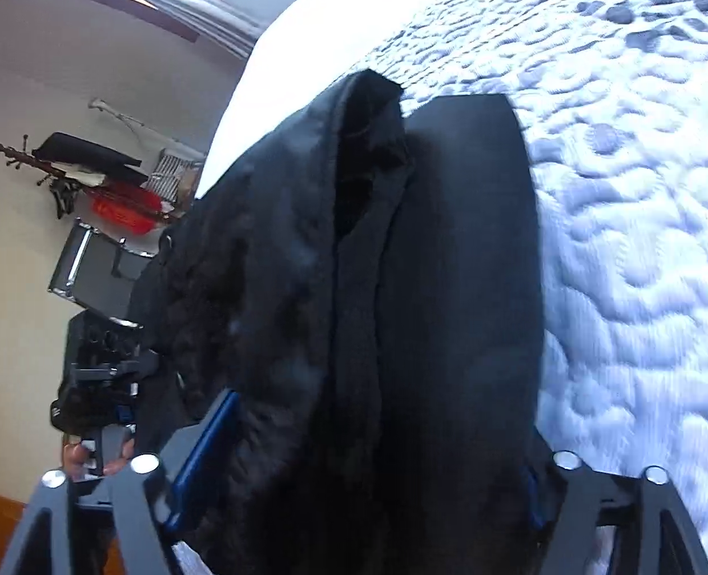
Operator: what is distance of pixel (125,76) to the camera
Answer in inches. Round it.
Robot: 69 inches from the camera.
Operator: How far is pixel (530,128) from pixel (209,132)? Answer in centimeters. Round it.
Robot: Straight line: 280 centimeters.
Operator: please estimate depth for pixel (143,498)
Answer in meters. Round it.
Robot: Pixel (143,498) sits about 0.05 meters away.
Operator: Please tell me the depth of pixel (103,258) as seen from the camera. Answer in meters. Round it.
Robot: Around 1.59 meters.
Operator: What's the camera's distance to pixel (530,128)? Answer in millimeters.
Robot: Around 124 millimeters.
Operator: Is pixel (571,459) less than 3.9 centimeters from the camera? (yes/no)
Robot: No.
